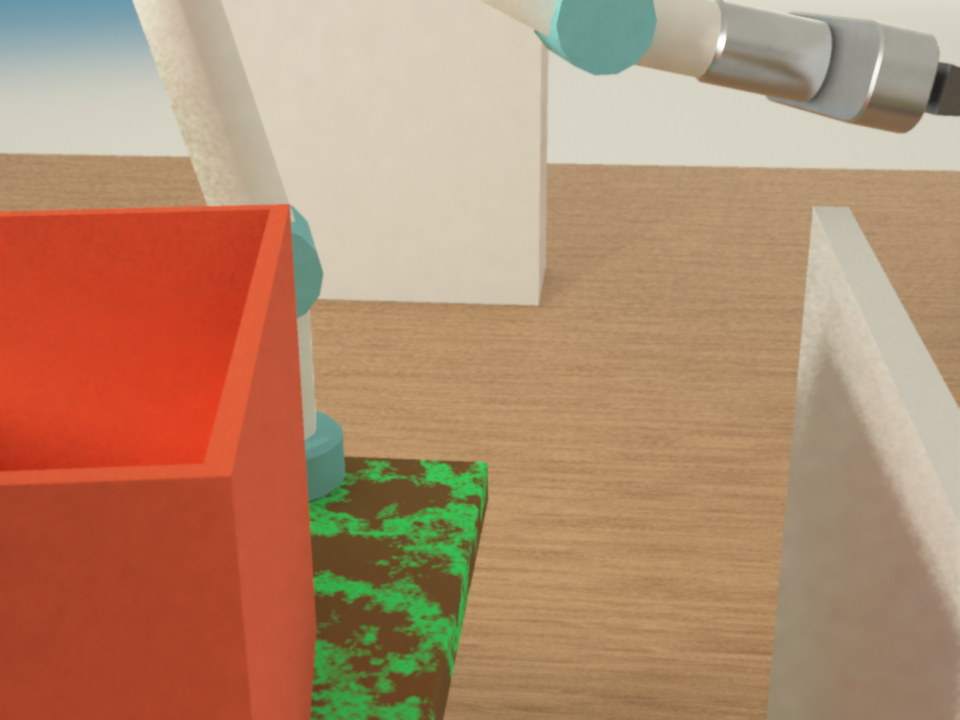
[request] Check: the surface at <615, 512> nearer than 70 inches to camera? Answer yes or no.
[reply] no
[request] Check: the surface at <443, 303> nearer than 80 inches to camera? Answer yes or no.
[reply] no
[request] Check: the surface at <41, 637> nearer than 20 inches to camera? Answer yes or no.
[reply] yes
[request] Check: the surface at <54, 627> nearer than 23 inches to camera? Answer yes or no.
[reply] yes
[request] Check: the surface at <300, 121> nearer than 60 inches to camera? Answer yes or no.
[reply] no
